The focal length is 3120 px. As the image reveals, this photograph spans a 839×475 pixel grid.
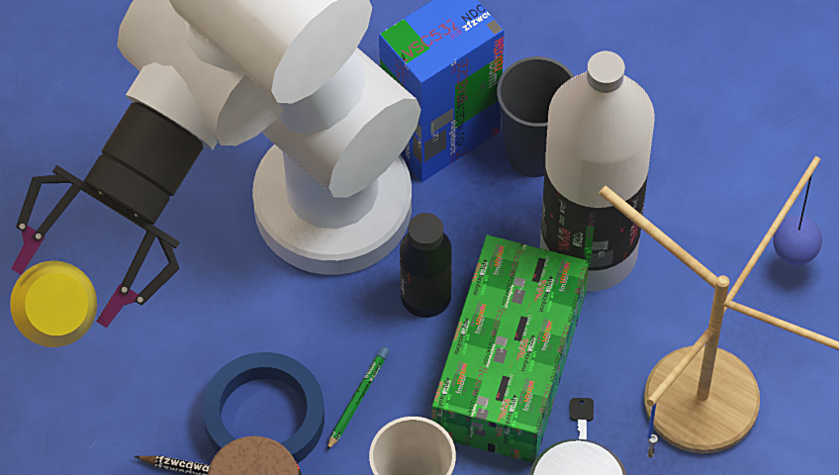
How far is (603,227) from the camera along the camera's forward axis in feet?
8.723

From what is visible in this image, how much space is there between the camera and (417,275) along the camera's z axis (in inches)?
105.70

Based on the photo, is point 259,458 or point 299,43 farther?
point 259,458

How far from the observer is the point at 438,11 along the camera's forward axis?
269.6 cm

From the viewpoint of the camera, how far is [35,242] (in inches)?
98.28

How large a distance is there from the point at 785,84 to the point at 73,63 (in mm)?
656

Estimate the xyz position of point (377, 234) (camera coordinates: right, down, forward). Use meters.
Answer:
(-0.037, -0.003, 2.753)

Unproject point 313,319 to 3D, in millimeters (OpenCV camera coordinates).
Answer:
(-94, 72, 2753)

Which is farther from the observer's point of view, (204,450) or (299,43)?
(204,450)

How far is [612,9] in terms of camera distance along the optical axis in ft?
9.528

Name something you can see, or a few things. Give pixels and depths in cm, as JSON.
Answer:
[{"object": "cup", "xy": [53, 304], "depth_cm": 246.1}]

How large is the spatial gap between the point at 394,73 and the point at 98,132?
306mm

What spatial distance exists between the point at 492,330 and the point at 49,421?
0.393 metres

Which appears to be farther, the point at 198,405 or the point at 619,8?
the point at 619,8

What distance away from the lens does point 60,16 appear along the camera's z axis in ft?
9.523

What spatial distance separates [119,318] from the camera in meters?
2.754

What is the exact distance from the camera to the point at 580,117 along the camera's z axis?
100.15 inches

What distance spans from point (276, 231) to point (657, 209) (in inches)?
13.57
